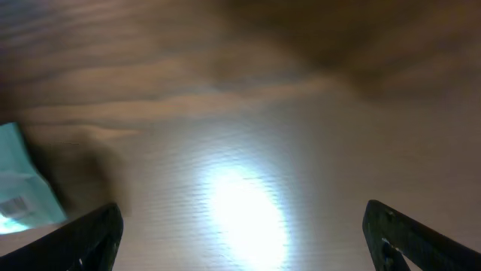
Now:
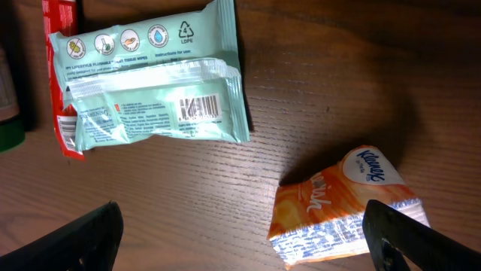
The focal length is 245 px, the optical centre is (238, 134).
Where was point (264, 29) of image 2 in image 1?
[41, 137]
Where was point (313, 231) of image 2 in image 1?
out of view
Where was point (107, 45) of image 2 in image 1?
out of view
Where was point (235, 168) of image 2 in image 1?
hidden
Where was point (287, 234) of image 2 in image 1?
out of view
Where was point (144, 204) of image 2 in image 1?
out of view
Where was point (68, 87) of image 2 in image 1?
out of view
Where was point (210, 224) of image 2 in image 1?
out of view
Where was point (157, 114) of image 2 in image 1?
out of view
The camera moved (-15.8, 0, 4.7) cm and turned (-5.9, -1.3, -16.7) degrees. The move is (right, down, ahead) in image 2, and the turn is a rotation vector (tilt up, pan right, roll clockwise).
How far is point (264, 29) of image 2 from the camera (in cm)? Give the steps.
In image 1: (41, 137)
Lens distortion: small
Without the rotation = (41, 137) rotated by (5.9, 1.3, 16.7) degrees = (58, 56)
Shift in x = 58 - 264 = -206 px
Pixels from centre = 58 - 238 = -180 px
Depth = (focal length * move right - pixels from centre * move ahead) / shift = (245 * (-15.8) - (-180) * 4.7) / (-206) = (-3871 - (-846)) / (-206) = -3025 / (-206) = 14.7 cm
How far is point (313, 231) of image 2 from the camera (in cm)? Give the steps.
In image 1: out of view, so can't triangulate
Estimated depth ~ 11.8 cm
